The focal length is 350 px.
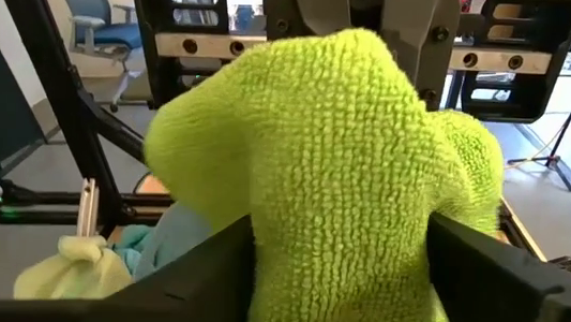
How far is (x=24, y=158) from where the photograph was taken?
251.5 centimetres

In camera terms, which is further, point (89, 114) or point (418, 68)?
point (89, 114)

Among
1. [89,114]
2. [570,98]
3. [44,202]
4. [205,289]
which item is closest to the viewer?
[205,289]

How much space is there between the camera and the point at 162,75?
0.545 ft

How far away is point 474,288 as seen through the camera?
74 mm

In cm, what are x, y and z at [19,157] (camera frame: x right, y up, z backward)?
(-178.9, 2.4, -247.9)

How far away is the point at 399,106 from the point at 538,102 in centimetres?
12.1

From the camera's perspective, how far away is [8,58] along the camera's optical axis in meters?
2.410

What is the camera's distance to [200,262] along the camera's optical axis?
0.073m

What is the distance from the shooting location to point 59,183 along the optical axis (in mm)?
2240

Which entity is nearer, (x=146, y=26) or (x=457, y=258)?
(x=457, y=258)

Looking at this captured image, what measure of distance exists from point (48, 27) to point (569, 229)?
7.675ft

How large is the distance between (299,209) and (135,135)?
0.571m

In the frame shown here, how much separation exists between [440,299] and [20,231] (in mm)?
2159

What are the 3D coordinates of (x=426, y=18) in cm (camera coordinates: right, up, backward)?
(5.2, 5.3, -12.5)

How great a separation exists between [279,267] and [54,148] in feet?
9.856

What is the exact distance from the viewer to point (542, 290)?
0.185 ft

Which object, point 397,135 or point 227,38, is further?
point 227,38

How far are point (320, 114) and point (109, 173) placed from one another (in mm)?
632

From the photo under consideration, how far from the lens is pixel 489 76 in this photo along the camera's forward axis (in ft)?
0.528

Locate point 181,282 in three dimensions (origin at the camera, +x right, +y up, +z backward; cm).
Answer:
(-1.9, -2.2, -6.4)

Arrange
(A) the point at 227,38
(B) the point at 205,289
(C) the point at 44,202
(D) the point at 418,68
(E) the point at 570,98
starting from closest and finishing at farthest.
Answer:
(B) the point at 205,289 → (D) the point at 418,68 → (A) the point at 227,38 → (C) the point at 44,202 → (E) the point at 570,98

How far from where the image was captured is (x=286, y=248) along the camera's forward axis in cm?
7.9
